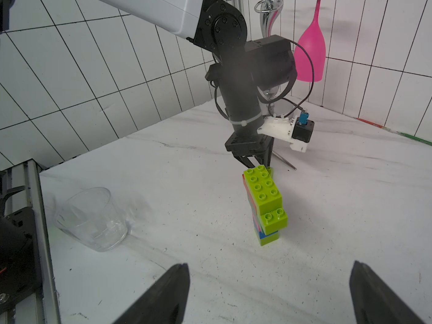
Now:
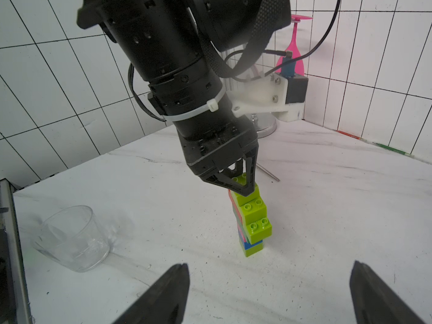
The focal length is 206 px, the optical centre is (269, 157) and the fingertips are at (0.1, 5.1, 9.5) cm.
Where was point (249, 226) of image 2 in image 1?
[263, 216]
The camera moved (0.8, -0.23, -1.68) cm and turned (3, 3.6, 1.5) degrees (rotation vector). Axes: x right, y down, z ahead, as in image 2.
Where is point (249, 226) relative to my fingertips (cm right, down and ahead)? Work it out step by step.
Same point in image 1: (263, 216)
Lens distortion: small
Without the rotation = (263, 216) rotated by (-3, -3.6, -1.5) degrees = (252, 228)
Shift in x = 252 − 249 = 3 px, too small to triangulate
Depth by eye ≈ 27.1 cm
Right of the camera ≈ -2.6 cm
Down from the camera ≈ 8.4 cm
Offset = (right, down, depth) − fingertips = (-2.6, 8.4, 27.1) − (0.1, 5.1, 9.5) = (-2.7, 3.3, 17.6) cm
Between the fingers? no
